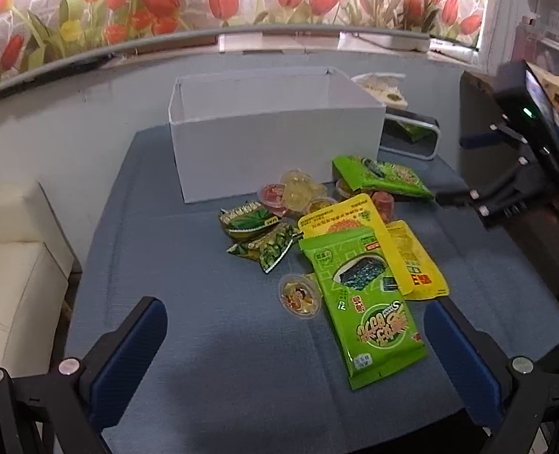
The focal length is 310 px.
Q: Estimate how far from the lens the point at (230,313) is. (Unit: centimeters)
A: 29.6 centimeters
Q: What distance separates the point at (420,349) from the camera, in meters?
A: 0.251 meters
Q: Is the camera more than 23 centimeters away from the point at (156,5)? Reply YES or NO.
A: YES
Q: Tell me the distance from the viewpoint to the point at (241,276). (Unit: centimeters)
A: 33.0 centimeters
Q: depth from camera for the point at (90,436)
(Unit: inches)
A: 1.8 inches
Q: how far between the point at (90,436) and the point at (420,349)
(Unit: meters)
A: 0.275 meters
